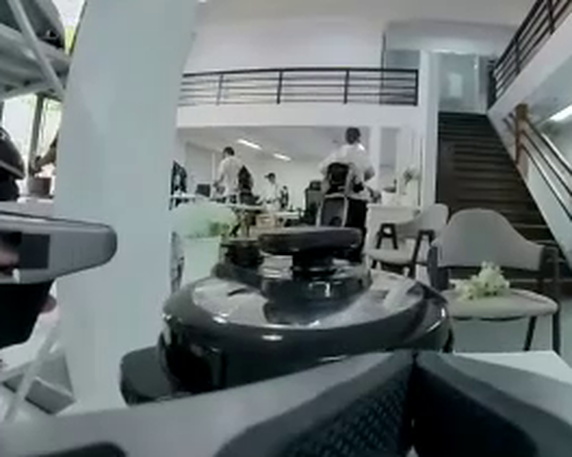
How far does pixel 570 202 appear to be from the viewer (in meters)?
2.411

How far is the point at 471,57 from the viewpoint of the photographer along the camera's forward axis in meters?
5.097

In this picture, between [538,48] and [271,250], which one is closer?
[271,250]

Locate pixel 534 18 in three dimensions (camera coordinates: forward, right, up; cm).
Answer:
(292.0, 304.0, 284.3)

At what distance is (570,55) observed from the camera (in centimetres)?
202.2

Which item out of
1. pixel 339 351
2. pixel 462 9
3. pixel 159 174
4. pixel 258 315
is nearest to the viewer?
pixel 339 351

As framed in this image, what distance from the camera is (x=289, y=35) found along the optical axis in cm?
631.8

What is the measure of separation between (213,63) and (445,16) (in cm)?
493.4

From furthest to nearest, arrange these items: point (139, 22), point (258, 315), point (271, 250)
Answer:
point (139, 22), point (271, 250), point (258, 315)

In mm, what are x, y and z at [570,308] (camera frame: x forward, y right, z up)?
(1874, 2133, -713)

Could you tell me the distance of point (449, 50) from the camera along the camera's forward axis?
5273 millimetres

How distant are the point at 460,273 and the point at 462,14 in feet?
20.660

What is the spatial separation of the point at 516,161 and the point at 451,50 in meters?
3.101

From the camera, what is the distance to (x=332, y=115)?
20.111 feet

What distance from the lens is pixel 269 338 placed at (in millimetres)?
210

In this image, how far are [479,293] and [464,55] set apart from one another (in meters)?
6.090

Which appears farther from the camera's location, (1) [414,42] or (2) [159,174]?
(1) [414,42]

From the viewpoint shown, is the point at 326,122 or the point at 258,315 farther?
the point at 326,122

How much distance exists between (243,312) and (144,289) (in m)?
0.806

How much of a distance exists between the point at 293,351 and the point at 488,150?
4918mm

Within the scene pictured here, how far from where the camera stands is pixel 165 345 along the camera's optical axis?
0.255m

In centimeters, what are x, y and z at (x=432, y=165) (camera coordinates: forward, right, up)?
(228.6, 108.7, 48.1)

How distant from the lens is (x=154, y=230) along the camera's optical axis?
0.978 m
